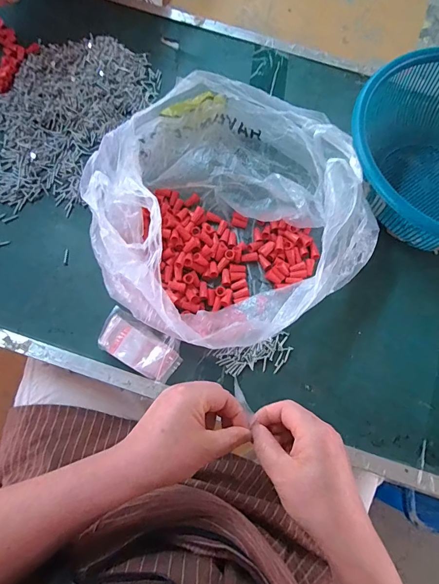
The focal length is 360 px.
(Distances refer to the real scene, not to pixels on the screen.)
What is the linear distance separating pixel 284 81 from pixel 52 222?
430mm

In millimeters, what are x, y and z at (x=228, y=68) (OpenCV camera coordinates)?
(16, -369, 598)

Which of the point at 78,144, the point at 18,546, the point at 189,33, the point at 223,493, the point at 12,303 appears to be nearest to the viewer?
the point at 18,546

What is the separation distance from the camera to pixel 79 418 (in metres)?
0.455

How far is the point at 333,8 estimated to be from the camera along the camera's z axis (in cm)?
173.3

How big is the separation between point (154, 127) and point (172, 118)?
0.103ft

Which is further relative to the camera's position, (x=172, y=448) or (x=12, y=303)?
(x=12, y=303)

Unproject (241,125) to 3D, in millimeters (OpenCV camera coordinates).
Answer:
(32, -240, 521)

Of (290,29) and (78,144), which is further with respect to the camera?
(290,29)

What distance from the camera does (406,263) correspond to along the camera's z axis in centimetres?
50.8

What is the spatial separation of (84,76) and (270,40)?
0.311m

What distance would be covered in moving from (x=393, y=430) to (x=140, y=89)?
0.605 meters

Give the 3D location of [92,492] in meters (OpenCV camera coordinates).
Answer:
(-0.097, 0.154, 0.278)

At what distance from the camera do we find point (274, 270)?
0.483 meters

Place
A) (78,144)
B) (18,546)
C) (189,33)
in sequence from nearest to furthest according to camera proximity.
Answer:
(18,546)
(78,144)
(189,33)

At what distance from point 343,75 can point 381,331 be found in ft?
1.391

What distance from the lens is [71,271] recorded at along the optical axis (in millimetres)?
480

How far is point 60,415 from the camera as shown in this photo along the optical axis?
453mm

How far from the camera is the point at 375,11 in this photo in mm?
1740

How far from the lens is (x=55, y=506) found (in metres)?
0.274

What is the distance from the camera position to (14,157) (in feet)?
1.705

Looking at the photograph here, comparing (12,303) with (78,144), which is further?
(78,144)

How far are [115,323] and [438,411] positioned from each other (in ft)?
1.358
